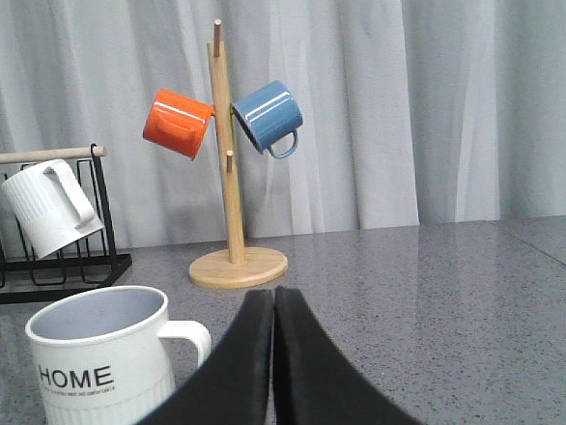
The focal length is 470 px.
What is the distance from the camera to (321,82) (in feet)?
2.568

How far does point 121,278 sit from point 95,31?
39.0cm

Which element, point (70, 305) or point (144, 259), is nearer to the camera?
point (70, 305)

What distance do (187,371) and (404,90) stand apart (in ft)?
1.824

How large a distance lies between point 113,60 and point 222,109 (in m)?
0.269

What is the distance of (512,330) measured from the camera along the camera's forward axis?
1.442 feet

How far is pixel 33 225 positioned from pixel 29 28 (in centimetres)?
37.5

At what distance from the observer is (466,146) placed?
0.770m

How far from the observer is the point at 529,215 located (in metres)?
0.811

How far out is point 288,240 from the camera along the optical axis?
2.514 feet

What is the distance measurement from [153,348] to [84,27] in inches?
24.58

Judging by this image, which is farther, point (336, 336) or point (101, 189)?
point (101, 189)

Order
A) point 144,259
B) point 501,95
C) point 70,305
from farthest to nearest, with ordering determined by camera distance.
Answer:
1. point 501,95
2. point 144,259
3. point 70,305

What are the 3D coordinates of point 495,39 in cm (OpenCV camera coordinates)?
(32.9, -26.8, 74.9)

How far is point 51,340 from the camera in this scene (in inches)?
10.08

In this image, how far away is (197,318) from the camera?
507 millimetres

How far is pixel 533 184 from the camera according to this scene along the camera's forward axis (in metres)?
0.795

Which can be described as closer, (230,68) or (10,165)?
(10,165)

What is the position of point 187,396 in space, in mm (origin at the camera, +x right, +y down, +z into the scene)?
(-14, 27, 71)

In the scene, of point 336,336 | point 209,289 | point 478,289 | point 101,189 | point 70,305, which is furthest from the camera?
point 101,189

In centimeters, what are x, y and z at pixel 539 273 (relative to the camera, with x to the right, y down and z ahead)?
(29.7, 7.1, 56.5)

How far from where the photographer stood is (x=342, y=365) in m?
0.078

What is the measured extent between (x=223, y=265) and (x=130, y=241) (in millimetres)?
242
